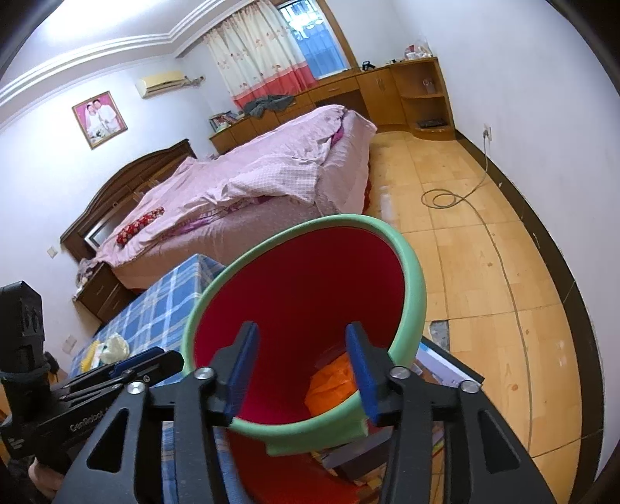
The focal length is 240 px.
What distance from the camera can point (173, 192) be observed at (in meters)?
1.923

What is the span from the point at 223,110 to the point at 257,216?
3446 mm

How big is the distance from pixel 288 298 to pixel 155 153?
9.583 feet

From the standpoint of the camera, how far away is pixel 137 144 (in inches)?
80.63

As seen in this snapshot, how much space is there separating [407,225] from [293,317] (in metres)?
0.979

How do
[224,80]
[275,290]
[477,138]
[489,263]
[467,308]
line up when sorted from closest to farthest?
[275,290] → [467,308] → [489,263] → [477,138] → [224,80]

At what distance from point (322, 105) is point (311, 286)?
2.975m

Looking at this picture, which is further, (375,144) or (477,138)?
(375,144)

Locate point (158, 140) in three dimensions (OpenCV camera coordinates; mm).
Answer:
(-1847, -1579, 2307)

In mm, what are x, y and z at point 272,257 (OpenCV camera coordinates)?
(-41, -10, 312)

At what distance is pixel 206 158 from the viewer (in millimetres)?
3001

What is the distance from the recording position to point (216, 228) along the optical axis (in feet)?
2.925

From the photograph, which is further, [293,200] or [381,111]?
[381,111]

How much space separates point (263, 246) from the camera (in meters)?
0.309

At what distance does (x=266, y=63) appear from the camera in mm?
2370

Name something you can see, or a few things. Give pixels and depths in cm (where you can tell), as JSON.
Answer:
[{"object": "cable", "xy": [446, 200]}, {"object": "crumpled white tissue", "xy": [114, 347], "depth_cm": 27.4}, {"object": "blue plaid cloth", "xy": [163, 302], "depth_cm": 37.4}]

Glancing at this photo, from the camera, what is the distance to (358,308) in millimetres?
323

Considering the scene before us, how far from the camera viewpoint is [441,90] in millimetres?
1429
